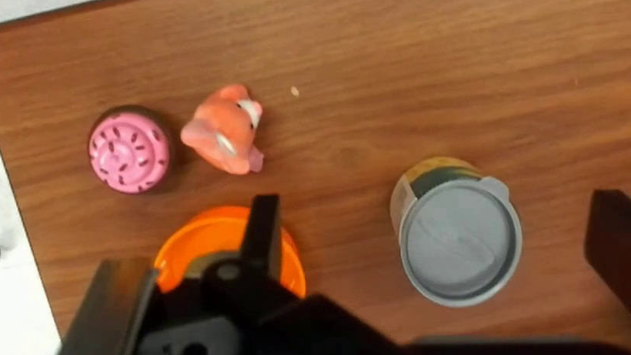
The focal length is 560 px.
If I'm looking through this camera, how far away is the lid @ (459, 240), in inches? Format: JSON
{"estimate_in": 12.1}
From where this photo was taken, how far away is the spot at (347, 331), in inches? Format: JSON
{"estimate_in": 3.6}
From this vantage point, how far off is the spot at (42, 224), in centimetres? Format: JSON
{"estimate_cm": 37.1}
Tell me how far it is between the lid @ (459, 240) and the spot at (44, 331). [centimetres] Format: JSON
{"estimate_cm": 123.3}
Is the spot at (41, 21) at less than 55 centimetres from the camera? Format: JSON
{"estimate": true}
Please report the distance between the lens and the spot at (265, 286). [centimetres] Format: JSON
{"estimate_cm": 11.2}
